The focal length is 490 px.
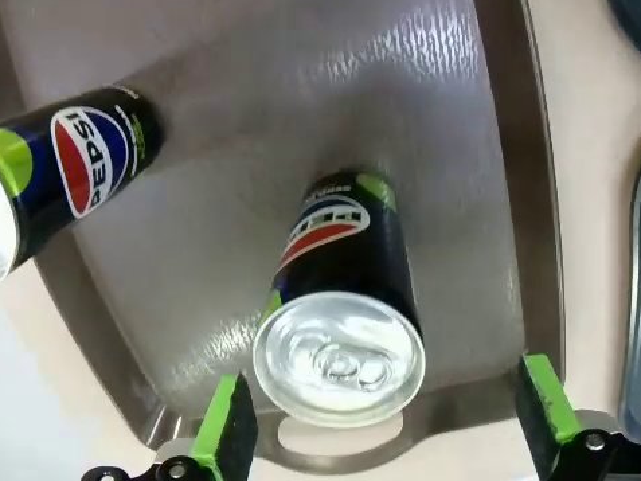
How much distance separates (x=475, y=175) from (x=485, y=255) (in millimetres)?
46

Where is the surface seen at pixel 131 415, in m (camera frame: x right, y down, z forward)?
(-0.135, 0.123, 0.313)

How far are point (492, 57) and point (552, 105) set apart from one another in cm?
4.0

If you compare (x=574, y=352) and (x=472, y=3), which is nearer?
(x=472, y=3)

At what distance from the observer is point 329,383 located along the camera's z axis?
5.67 inches

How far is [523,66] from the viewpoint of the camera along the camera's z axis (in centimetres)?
19.2

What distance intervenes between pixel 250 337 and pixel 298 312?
6.55 inches

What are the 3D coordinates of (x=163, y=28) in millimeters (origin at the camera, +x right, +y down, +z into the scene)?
(-80, -104, 218)

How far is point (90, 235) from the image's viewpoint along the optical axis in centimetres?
27.5

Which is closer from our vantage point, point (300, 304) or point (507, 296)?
point (300, 304)

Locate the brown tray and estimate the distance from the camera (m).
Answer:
(372, 77), 0.218 m

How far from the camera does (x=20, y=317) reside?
0.319 meters

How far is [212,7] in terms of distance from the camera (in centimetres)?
21.1

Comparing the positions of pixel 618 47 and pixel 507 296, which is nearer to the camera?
pixel 618 47

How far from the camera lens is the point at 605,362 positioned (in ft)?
0.901

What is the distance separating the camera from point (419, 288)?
0.263 meters

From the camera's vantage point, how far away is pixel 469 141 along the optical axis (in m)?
0.226

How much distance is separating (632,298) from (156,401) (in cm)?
32.5
